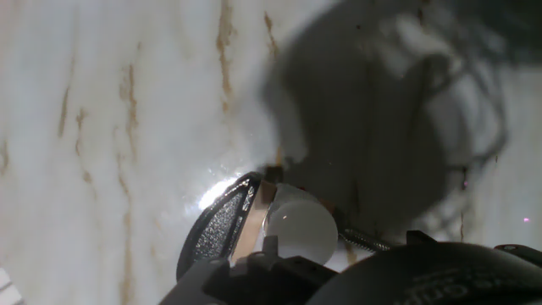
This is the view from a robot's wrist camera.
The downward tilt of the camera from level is 88 degrees.
